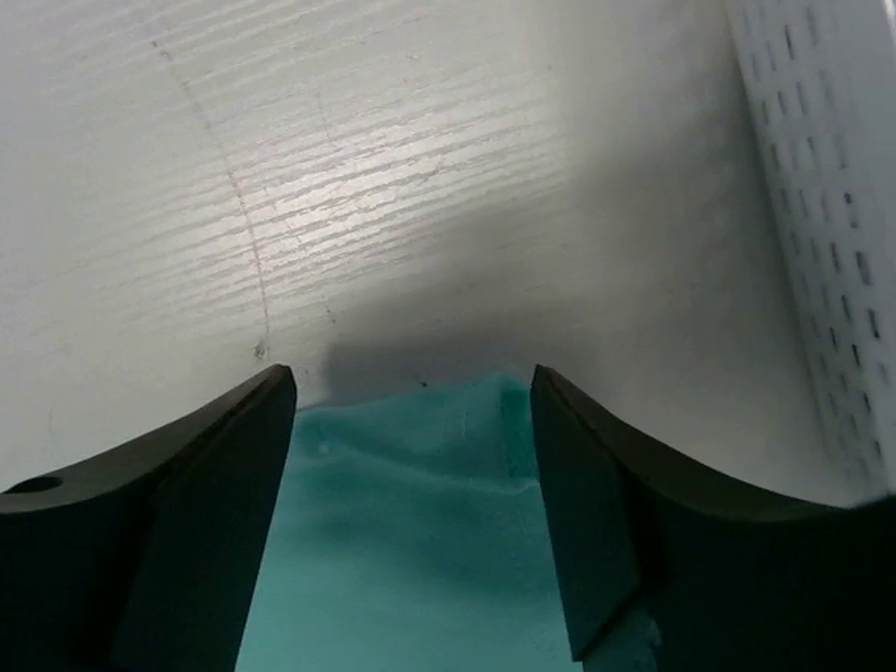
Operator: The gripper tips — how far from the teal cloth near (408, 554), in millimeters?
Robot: 62
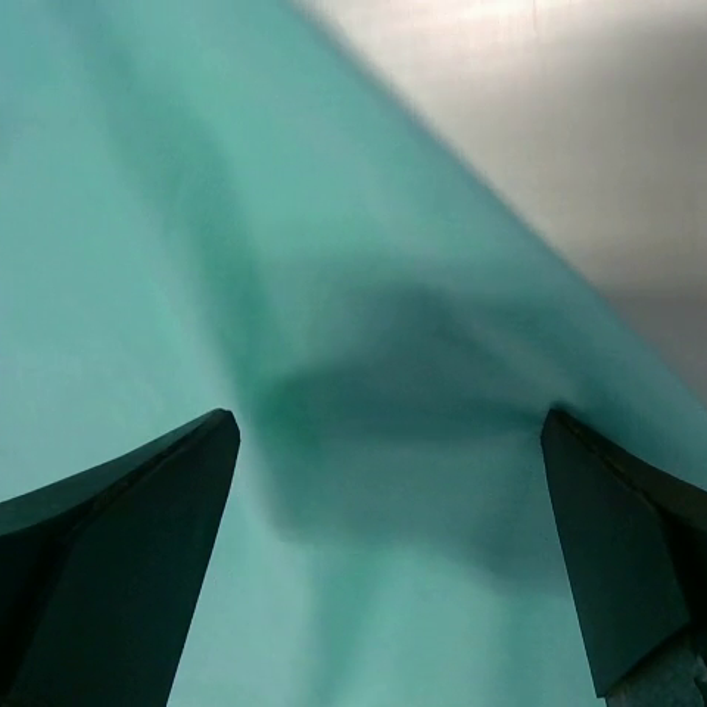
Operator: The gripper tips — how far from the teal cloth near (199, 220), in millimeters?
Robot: 74
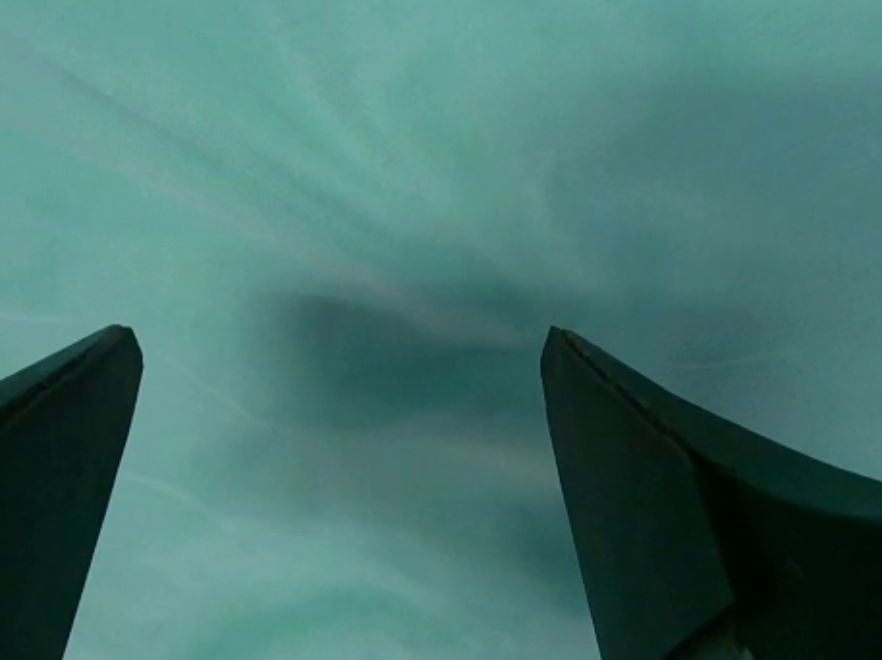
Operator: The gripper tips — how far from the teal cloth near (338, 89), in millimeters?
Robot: 64
